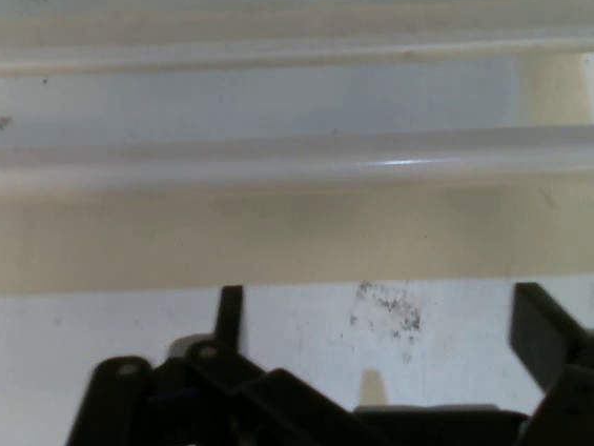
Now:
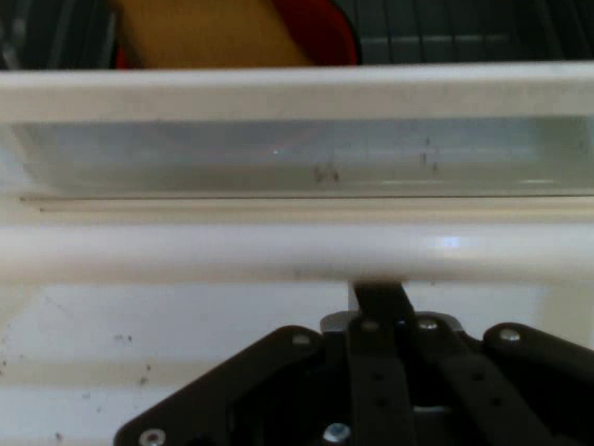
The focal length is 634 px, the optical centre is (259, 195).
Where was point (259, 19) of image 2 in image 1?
out of view
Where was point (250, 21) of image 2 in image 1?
out of view
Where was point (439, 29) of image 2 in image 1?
out of view
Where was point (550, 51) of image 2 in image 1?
out of view
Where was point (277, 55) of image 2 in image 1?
out of view
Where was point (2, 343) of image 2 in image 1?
out of view
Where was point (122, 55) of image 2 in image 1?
out of view
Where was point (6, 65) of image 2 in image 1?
out of view
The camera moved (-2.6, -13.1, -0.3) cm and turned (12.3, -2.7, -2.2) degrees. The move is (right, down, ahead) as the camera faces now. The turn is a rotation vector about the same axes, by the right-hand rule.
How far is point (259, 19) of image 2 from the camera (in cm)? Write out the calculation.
Same point in image 1: out of view, so can't triangulate
Estimated depth ≈ 41.4 cm
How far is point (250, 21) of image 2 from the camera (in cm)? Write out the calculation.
Same point in image 1: out of view, so can't triangulate
Estimated depth ≈ 41.2 cm
